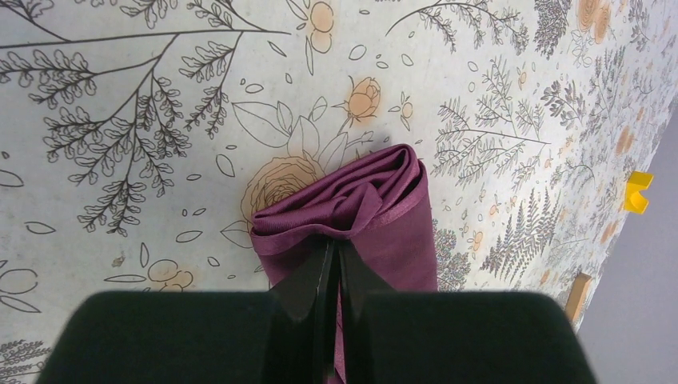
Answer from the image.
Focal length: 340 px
Work out how far point x=476, y=95 is from the camera's viewpoint. Report lengths in inches. Leave out the unit.

8.1

Quick one: depth of point x=587, y=342? Report lengths in inches. Leave out the unit.

27.5

Could you tell me how far apart point x=632, y=145 and point x=476, y=95 really are? Report lengths in inches. Leave out the unit.

17.2

